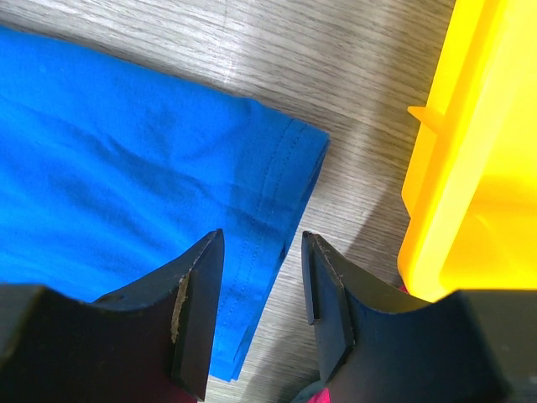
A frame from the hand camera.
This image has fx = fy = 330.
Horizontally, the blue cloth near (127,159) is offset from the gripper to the left.
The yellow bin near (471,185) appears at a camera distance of 9.7 centimetres.
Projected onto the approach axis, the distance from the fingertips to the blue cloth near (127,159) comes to 3.2 centimetres.
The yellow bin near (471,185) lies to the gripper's right.
